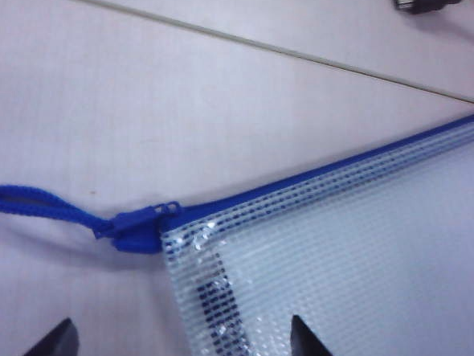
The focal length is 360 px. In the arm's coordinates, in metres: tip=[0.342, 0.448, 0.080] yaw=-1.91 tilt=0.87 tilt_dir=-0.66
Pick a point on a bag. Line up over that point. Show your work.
Bag: pixel (355, 245)
Spot straight below the gripper: (158, 309)
Error right in the image ~ 0.086 m
Error up in the image ~ 0.027 m
Image right, in the arm's axes = (cos(yaw), sin(yaw)) = (cos(-1.91), sin(-1.91)) = (-0.333, -0.943)
Image up, in the arm's axes = (-sin(yaw), cos(yaw)) = (0.943, -0.333)
Move = error right * image right + error up * image up = 0.086 * (-0.333, -0.943) + 0.027 * (0.943, -0.333) = (-0.003, -0.090) m
Target = tip + move = (0.342, 0.448) + (-0.003, -0.090) = (0.339, 0.358) m
Length of the move = sqrt((-0.003)**2 + (-0.090)**2) = 0.090 m
Lined up before moving (within 0.02 m)? 0.090 >= 0.02, so no
